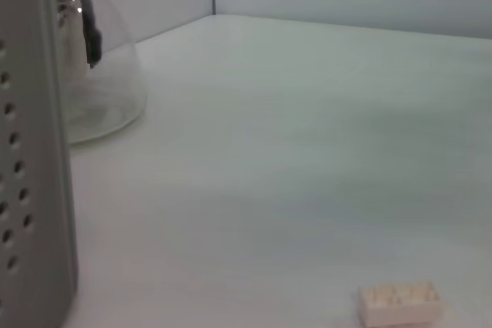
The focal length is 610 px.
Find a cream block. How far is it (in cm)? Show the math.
Position in the image: (399, 307)
Opposite edges: (359, 308), (442, 301)
Size in the image = sqrt((442 - 359)^2 + (308 - 301)^2) = 83 px
True size: about 3.4 cm
Depth = focal length * true size / size in the image = 610 * 3.4 / 83 = 25.0 cm
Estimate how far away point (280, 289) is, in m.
0.28
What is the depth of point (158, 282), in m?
0.28
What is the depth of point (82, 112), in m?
0.43
